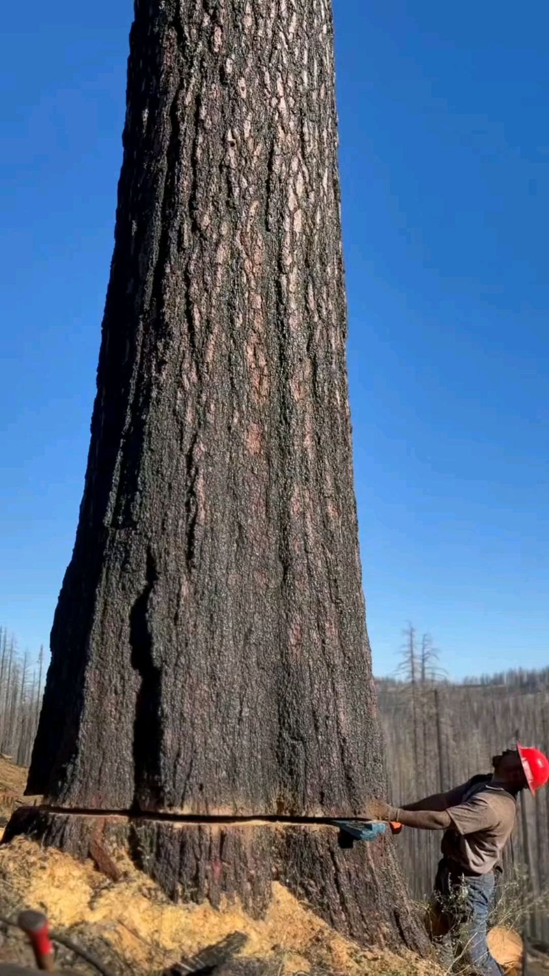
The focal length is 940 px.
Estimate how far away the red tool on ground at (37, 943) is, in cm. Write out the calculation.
Endpoints: (25, 910), (52, 970)
True size ~ 8.1 cm
Size in pixels = sqrt((52 - 25)**2 + (970 - 910)**2) = 66 px
Distance from the camera = focal length * true size / size in pixels = 940 * 8.1 / 66 = 115.4 cm
